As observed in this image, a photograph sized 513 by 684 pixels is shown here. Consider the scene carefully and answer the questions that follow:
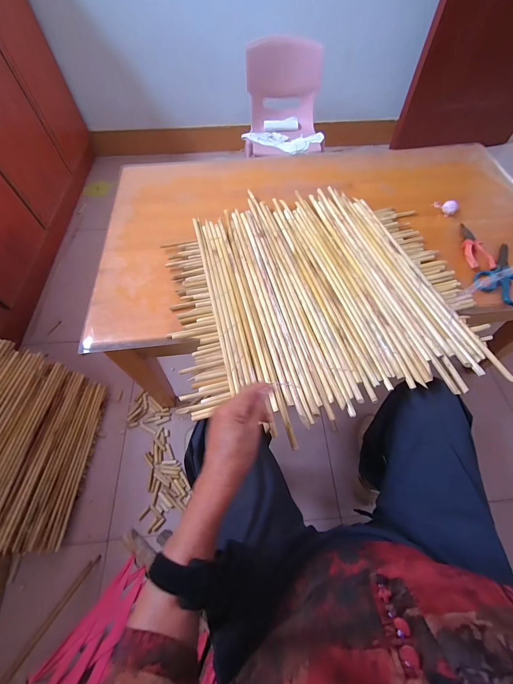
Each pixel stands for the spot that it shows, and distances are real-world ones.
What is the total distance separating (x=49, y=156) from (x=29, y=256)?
0.452 m

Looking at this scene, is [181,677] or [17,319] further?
[17,319]

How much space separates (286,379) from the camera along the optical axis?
476mm

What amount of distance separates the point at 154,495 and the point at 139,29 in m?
1.832

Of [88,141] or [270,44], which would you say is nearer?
[270,44]

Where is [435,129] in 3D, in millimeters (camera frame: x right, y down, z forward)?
(833, -987, 1280)

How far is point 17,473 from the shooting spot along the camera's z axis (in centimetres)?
69.9

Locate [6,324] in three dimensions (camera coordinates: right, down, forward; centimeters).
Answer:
(-77.8, -6.0, 93.1)

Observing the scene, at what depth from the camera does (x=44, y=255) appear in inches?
43.45

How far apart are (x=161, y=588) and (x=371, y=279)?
549mm

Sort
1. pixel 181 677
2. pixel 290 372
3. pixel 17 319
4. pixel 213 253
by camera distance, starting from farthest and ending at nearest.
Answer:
pixel 17 319 → pixel 213 253 → pixel 290 372 → pixel 181 677

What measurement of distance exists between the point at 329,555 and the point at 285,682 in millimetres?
156

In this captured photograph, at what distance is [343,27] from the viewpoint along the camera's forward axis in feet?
3.948

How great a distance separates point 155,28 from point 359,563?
6.401 feet

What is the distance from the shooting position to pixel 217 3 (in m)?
1.221

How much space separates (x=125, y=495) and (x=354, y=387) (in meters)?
0.697

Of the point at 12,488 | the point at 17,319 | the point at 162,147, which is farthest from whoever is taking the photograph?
the point at 162,147

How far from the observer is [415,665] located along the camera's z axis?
20.7 centimetres

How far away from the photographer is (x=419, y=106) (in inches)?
47.48

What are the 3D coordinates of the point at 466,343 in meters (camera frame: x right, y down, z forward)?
(0.353, 0.001, 0.477)

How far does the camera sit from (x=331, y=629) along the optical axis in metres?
0.264

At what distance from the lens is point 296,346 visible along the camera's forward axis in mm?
503

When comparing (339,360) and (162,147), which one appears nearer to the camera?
(339,360)
